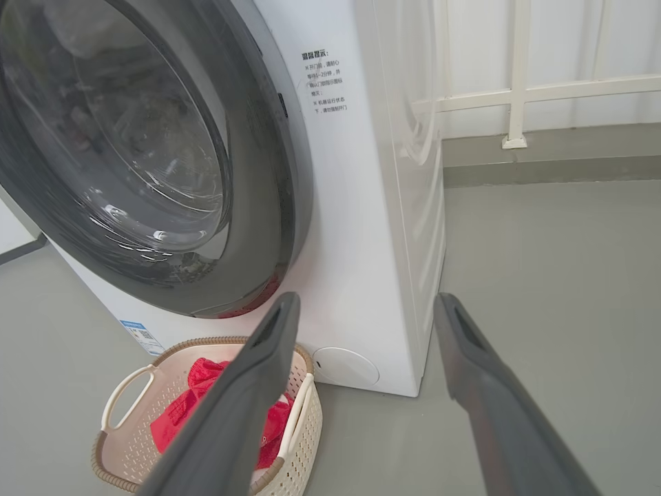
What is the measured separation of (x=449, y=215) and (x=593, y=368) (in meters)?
0.470

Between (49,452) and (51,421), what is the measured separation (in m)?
0.075

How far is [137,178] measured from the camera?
1.412 feet

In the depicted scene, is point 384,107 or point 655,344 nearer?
point 384,107

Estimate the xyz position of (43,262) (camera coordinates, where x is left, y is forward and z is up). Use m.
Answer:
(1.018, 1.243, -0.050)

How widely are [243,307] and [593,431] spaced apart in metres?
0.451

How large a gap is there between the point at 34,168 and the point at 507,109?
0.975 metres

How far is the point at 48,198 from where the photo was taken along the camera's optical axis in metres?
0.448

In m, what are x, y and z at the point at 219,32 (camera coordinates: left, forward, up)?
(0.072, 0.222, 0.140)

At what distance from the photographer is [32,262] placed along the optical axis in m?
1.255

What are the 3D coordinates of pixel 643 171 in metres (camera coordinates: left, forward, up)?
(-0.747, 0.740, 0.182)

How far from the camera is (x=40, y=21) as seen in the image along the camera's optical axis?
0.313 m

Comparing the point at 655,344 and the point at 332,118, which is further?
the point at 655,344

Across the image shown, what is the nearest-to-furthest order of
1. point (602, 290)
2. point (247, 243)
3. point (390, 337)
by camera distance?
point (247, 243), point (390, 337), point (602, 290)

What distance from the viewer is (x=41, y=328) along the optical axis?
889 millimetres

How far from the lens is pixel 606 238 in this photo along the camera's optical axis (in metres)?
0.641

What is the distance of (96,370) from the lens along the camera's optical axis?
0.723 metres

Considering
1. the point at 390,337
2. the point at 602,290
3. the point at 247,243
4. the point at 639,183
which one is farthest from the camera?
the point at 639,183

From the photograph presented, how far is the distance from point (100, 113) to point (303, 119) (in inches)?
10.26

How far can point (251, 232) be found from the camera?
32.8cm

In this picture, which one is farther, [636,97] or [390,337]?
[636,97]

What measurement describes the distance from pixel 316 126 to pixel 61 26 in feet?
0.843

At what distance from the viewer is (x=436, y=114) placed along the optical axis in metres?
0.541
